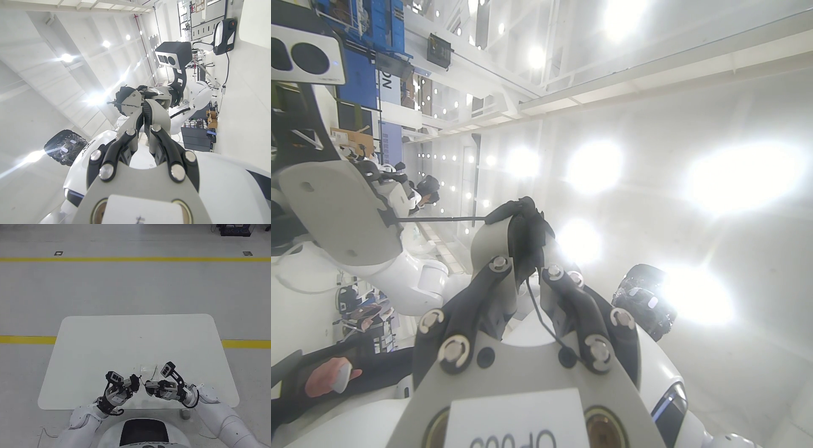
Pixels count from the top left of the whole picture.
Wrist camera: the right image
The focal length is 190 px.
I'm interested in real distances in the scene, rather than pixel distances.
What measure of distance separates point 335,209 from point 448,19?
6507 millimetres

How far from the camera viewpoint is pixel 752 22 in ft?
8.111

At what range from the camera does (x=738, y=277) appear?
9.641ft

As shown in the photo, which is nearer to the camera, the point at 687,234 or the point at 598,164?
the point at 687,234

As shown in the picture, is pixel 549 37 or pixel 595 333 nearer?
pixel 595 333

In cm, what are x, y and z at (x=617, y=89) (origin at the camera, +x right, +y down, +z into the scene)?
(171.8, -266.4, 379.3)

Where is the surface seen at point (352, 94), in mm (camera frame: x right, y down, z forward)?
(-3865, -2762, 4073)

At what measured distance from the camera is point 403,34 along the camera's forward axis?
377.7 cm

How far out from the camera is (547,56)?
4.435m

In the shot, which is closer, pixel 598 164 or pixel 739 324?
pixel 739 324

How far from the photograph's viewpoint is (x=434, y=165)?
737.8 centimetres

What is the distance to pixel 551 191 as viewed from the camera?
524.3 cm

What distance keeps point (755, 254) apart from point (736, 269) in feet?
1.080

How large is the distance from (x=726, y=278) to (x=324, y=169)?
4477 mm

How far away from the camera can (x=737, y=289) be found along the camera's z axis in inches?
116.10

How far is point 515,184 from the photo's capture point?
18.637 ft

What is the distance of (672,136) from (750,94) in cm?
95.2
